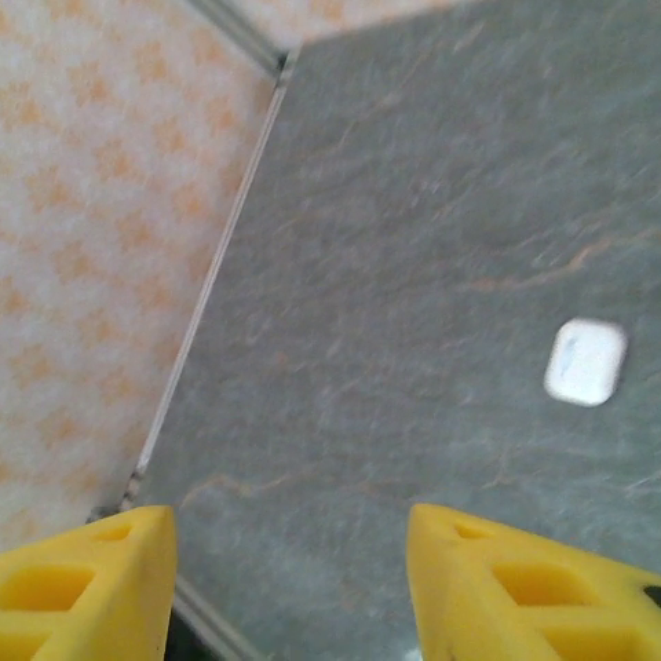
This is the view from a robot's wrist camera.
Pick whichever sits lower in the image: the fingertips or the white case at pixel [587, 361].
The fingertips.
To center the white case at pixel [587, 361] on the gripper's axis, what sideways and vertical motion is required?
Right: 21.0 cm / down: 11.5 cm.
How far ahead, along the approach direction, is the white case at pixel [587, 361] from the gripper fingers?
26.0 cm.
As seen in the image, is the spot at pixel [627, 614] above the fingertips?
No.
